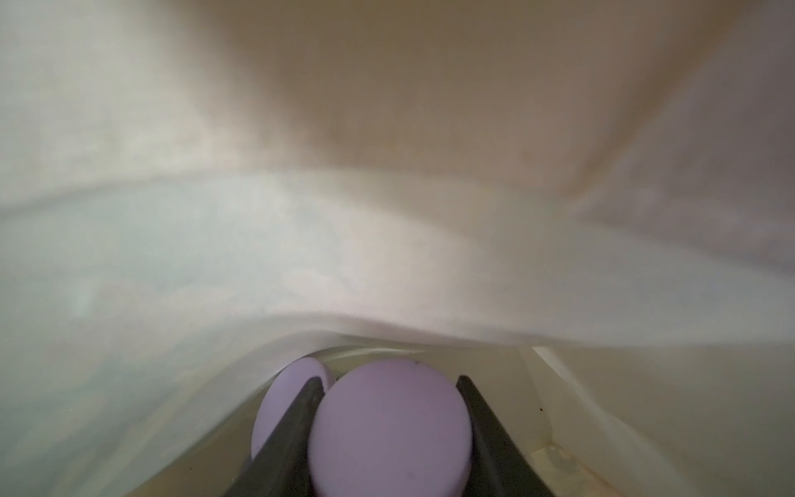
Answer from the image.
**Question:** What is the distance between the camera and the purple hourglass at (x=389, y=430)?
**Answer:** approximately 6.9 cm

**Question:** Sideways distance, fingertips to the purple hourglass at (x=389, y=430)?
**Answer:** 0.1 cm to the left

